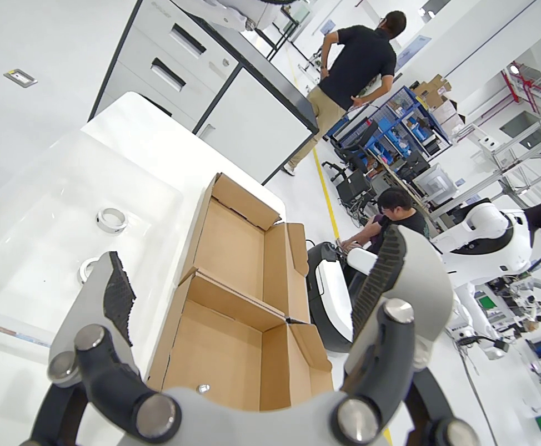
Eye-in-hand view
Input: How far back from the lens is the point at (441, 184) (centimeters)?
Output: 439.7 cm
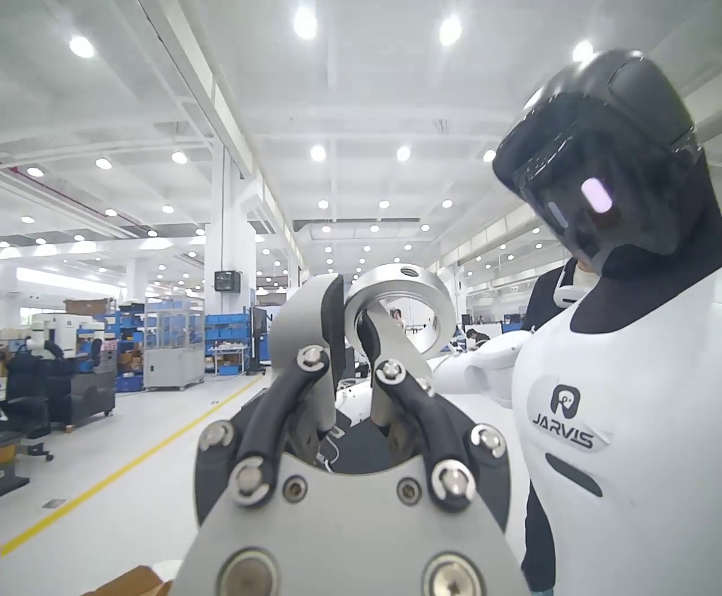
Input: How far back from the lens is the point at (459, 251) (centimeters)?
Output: 864.5 cm
